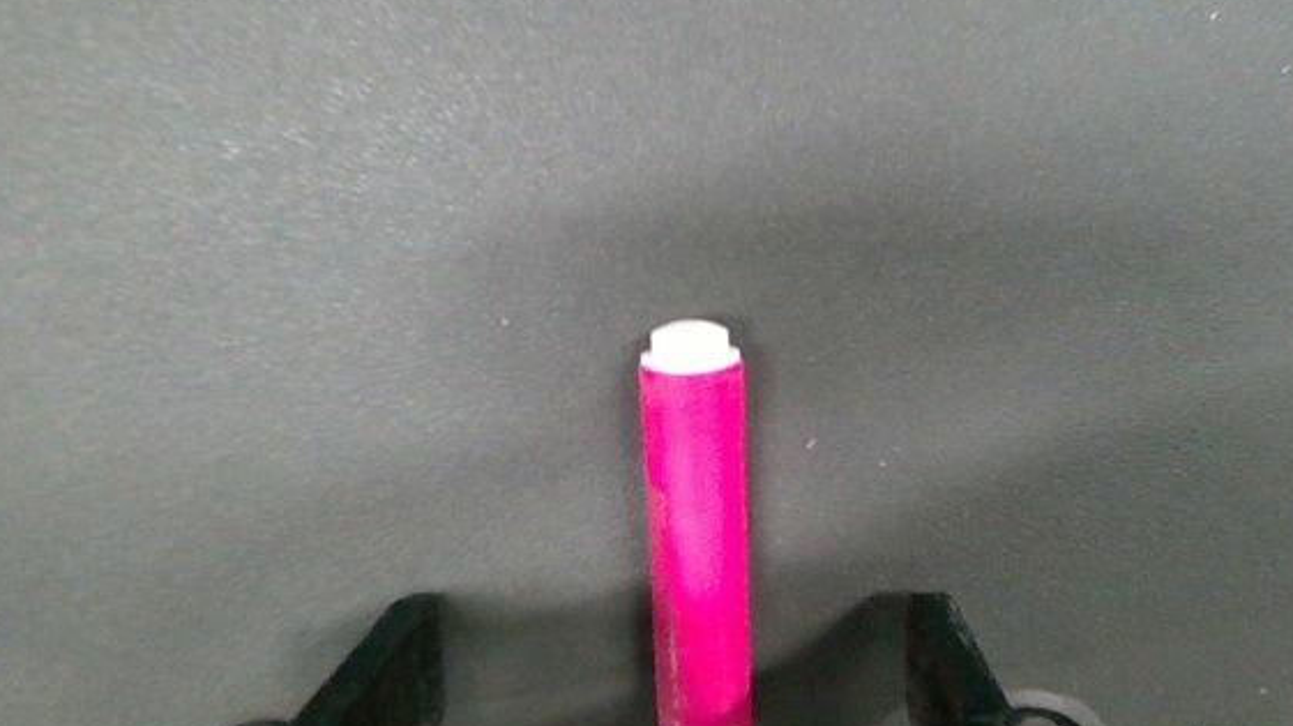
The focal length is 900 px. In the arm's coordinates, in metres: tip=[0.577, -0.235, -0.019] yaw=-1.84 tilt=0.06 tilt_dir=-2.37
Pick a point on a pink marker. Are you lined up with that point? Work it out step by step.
Pink marker: pixel (697, 570)
Where the gripper would land: (677, 663)
Gap right in the picture ≈ 0.004 m
Gap up in the picture ≈ 0.026 m
Picture right, in the arm's axes = (cos(yaw), sin(yaw)) = (cos(-1.84), sin(-1.84)) = (-0.266, -0.964)
Picture up, in the arm's axes = (-sin(yaw), cos(yaw)) = (0.964, -0.266)
Move = gap right × picture right + gap up × picture up = 0.004 × (-0.266, -0.964) + 0.026 × (0.964, -0.266) = (0.024, -0.011) m
Target = tip + move = (0.577, -0.235) + (0.024, -0.011) = (0.601, -0.246) m
Length of the move = √(0.024² + (-0.011)²) = 0.026 m
Lined up (within 0.02 m)? 0.026 ≥ 0.02, so no
